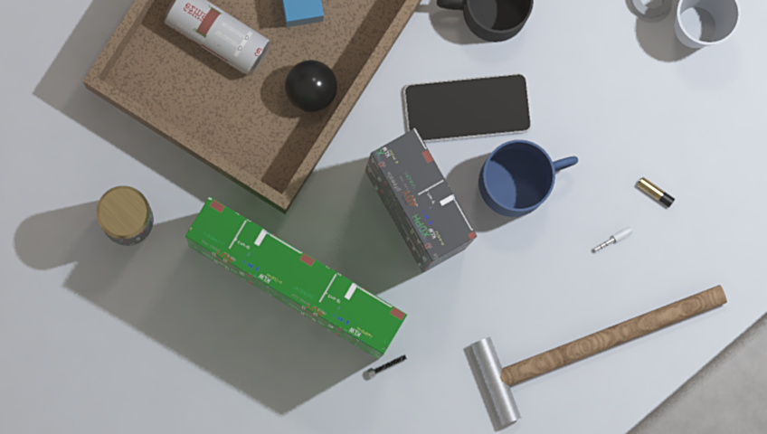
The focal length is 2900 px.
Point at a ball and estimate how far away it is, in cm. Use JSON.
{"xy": [310, 86], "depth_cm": 363.4}
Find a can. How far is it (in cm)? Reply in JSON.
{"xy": [219, 33], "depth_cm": 364.8}
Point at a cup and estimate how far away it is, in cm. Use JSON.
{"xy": [706, 22], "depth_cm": 372.6}
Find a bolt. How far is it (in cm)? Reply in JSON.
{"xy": [385, 366], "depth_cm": 366.8}
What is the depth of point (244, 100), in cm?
369.5
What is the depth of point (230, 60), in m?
3.659
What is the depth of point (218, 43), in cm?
365.1
